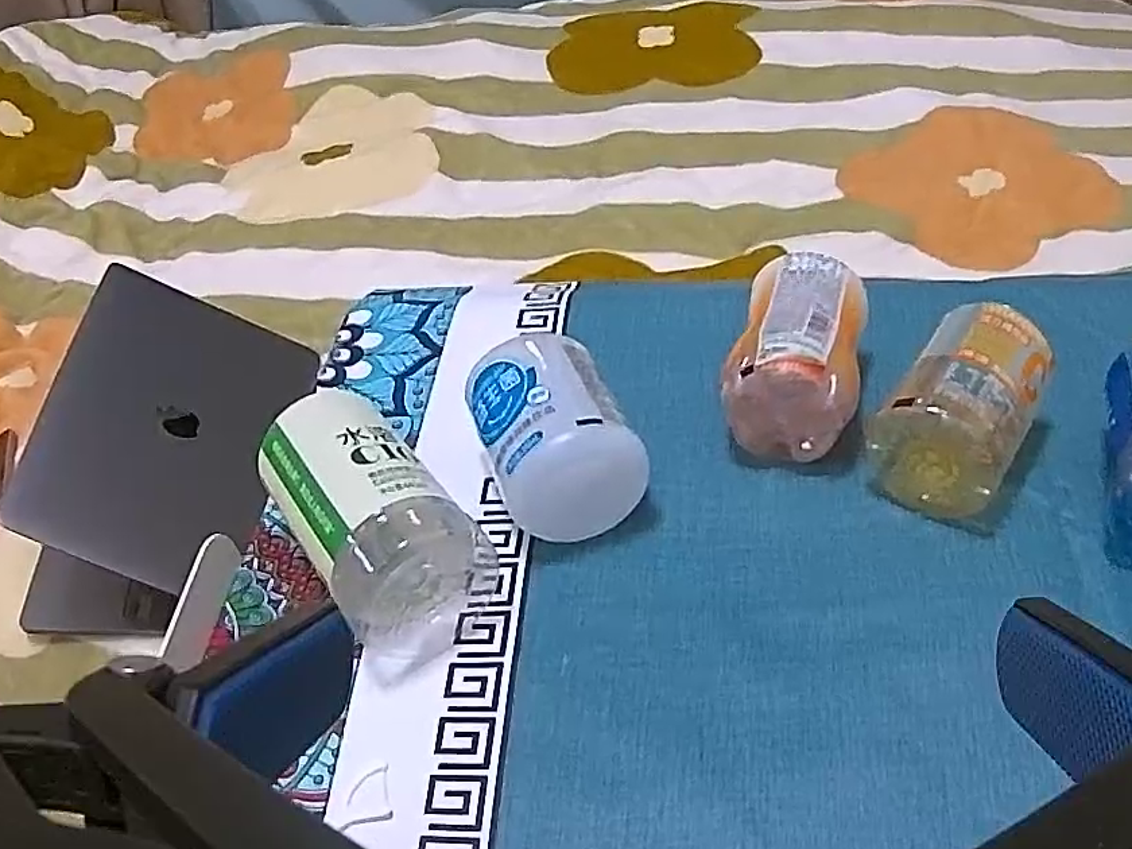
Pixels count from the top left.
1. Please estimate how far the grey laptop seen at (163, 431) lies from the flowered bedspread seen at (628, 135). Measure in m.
That's roughly 0.576 meters.
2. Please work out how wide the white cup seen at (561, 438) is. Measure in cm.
That'd be about 5.6 centimeters.
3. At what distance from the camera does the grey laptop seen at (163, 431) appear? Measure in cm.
The grey laptop seen at (163, 431) sits about 66.2 centimeters away.
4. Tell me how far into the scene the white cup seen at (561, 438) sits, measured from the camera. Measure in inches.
14.8 inches, roughly.
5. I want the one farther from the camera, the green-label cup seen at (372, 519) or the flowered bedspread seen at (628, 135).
The flowered bedspread is further.
